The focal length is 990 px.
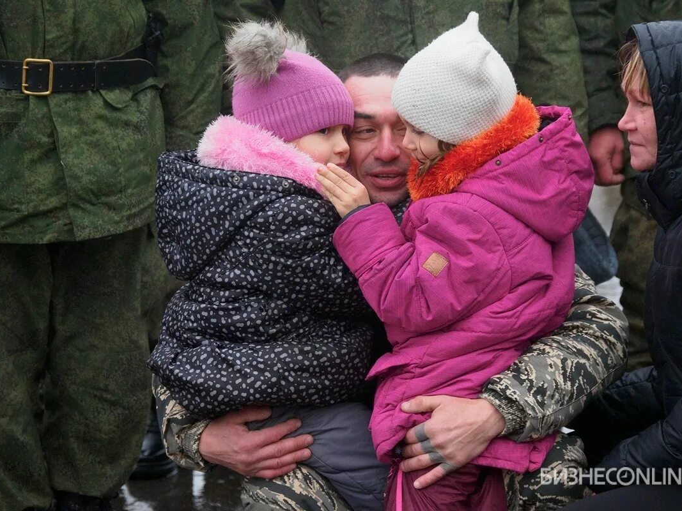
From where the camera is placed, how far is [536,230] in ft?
7.43

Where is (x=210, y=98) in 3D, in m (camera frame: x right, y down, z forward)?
(-0.49, -0.59, 3.74)

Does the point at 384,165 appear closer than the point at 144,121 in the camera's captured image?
Yes

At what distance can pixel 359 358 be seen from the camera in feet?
8.09

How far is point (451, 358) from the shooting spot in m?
2.25

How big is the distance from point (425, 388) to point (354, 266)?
0.32 m

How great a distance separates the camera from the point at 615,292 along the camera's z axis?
5.82 metres

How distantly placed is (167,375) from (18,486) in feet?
4.35

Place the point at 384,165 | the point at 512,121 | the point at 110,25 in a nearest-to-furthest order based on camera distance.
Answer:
the point at 512,121, the point at 384,165, the point at 110,25

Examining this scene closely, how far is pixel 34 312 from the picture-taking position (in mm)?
3391

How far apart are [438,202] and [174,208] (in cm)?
67

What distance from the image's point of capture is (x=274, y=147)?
2419 mm

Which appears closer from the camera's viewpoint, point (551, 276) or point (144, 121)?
point (551, 276)

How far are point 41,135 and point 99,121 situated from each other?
20cm

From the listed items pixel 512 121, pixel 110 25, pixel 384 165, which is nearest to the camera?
pixel 512 121

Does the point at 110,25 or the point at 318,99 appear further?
the point at 110,25

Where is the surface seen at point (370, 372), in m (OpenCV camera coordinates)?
(0.07, 0.28, 2.35)

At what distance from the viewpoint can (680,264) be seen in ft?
7.32

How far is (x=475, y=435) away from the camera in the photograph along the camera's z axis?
7.32 feet

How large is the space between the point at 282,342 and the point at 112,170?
47.5 inches

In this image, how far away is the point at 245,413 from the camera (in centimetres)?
251

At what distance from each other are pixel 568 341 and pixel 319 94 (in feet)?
2.86

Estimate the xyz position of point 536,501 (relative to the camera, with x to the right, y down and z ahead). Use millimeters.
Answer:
(442, 557, 2243)
